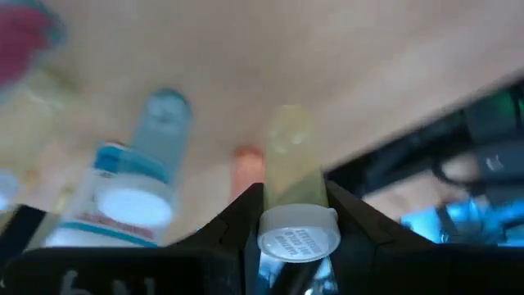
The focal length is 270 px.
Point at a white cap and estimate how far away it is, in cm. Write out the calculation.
Pixel: (299, 233)
Edge pixels: (259, 233), (339, 233)
Apparent span = 339 - 259 = 80 px
Actual span ≈ 2.5 cm
Distance from the camera = focal length · actual span / apparent span = 270 · 2.5 / 80 = 8.4 cm
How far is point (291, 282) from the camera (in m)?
0.190
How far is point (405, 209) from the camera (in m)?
0.311
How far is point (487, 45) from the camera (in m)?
0.122
